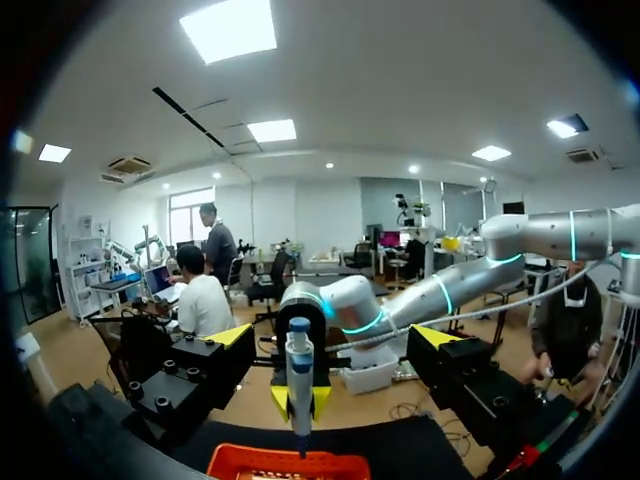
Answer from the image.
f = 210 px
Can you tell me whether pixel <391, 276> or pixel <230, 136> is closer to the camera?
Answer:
pixel <230, 136>
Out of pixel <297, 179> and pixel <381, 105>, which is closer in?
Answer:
pixel <381, 105>
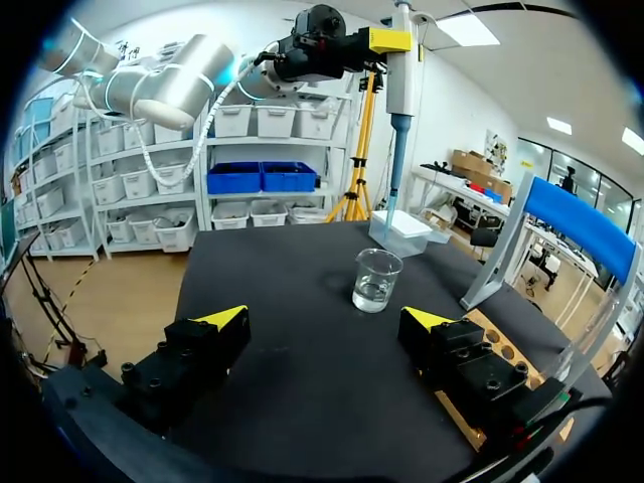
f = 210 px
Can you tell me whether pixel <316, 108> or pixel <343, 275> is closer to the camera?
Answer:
pixel <343, 275>
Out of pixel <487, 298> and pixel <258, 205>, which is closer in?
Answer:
pixel <487, 298>
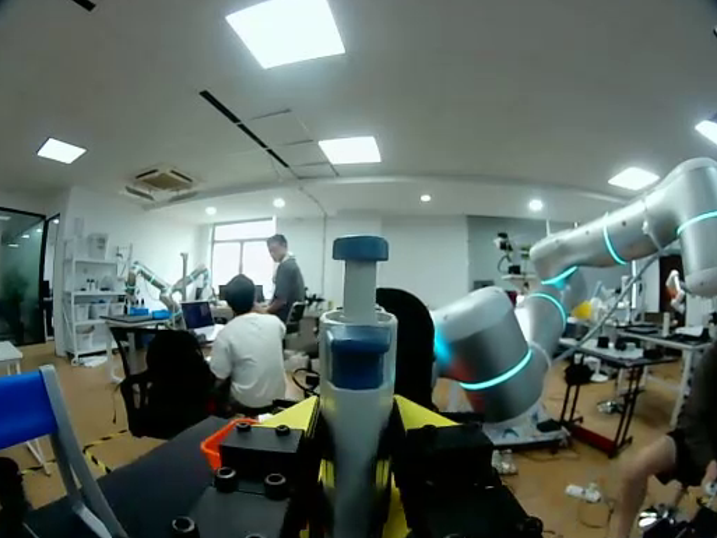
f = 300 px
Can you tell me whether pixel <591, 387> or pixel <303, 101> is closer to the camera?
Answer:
pixel <303, 101>
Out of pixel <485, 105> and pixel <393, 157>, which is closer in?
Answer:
pixel <485, 105>
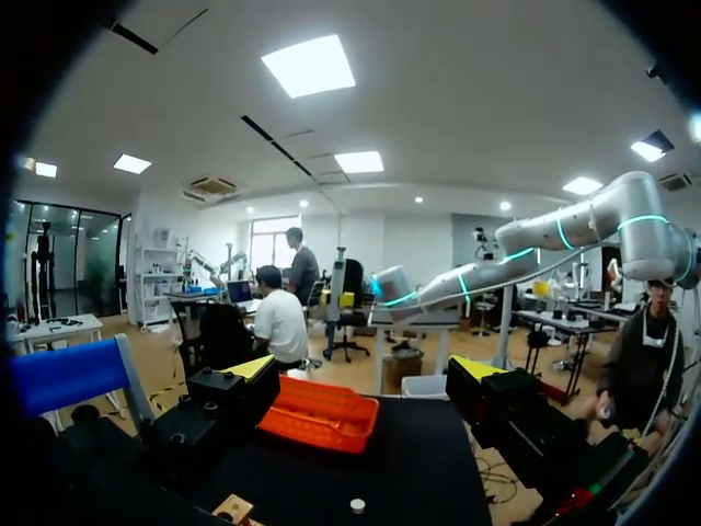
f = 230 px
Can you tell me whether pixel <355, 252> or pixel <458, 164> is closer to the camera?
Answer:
pixel <458, 164>
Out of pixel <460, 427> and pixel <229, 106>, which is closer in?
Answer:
pixel <460, 427>
